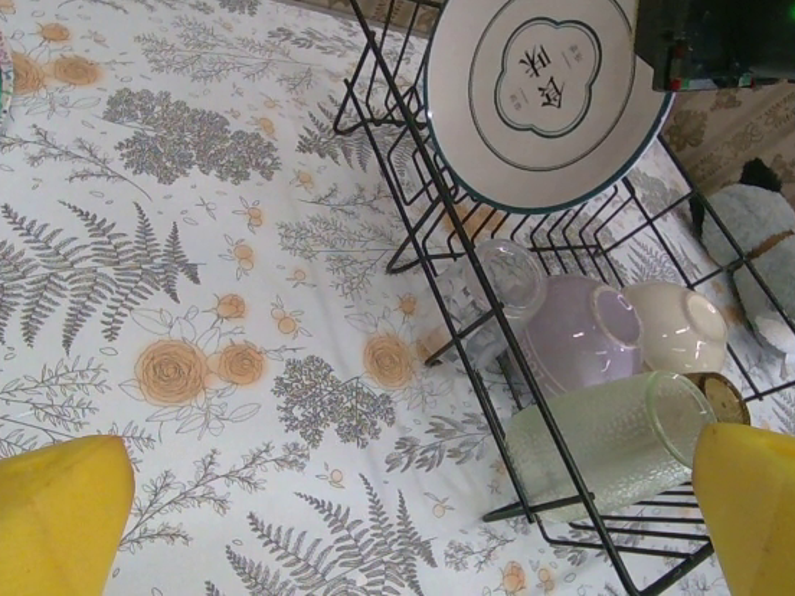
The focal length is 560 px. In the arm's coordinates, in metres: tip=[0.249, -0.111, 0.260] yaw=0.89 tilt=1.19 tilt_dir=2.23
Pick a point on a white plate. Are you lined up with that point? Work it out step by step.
White plate: at (545, 56)
Where the gripper would land, going straight down: below the picture
Offset right in the picture ≈ 0.155 m
Offset up in the picture ≈ 0.325 m
Picture right, in the arm's axes = (cos(yaw), sin(yaw)) = (cos(0.89), sin(0.89)) = (0.629, 0.777)
Picture up, in the arm's axes = (-sin(yaw), cos(yaw)) = (-0.777, 0.629)
Move = offset right × picture right + offset up × picture up = 0.155 × (0.629, 0.777) + 0.325 × (-0.777, 0.629) = (-0.155, 0.325) m
New position = tip + move = (0.249, -0.111) + (-0.155, 0.325) = (0.094, 0.214) m
Length of the move = √((-0.155)² + 0.325²) = 0.360 m
Lined up (within 0.02 m)? 0.360 ≥ 0.02, so no
